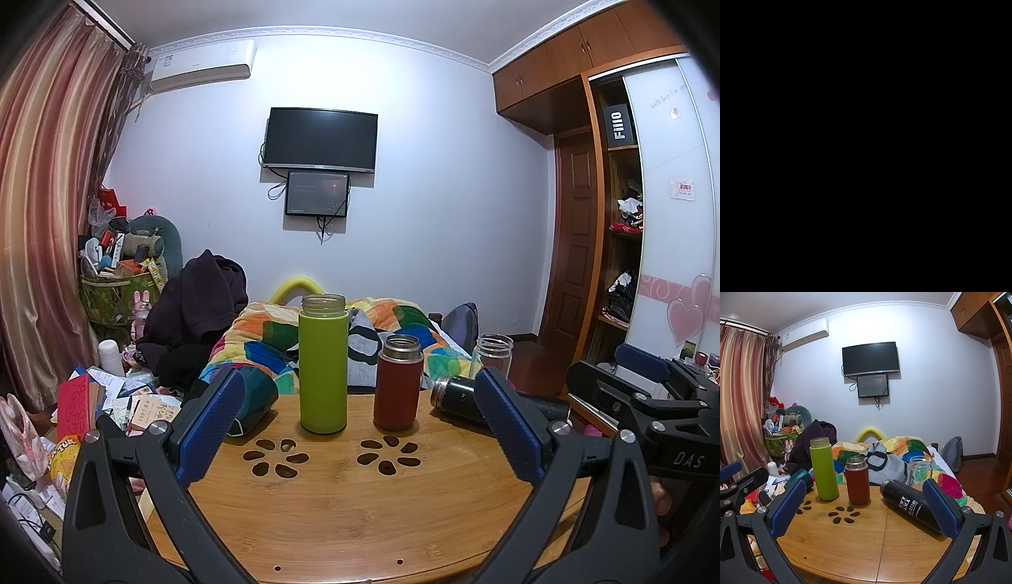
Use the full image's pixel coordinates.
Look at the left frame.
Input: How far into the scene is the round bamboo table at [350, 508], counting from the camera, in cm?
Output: 20.7 cm
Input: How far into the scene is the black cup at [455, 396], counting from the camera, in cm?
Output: 35.8 cm
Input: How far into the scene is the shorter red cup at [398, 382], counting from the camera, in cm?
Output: 33.3 cm
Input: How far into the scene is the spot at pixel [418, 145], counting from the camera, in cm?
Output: 179.5 cm
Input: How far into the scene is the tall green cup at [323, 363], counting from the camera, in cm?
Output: 31.9 cm
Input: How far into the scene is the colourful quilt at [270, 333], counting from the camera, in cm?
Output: 86.8 cm
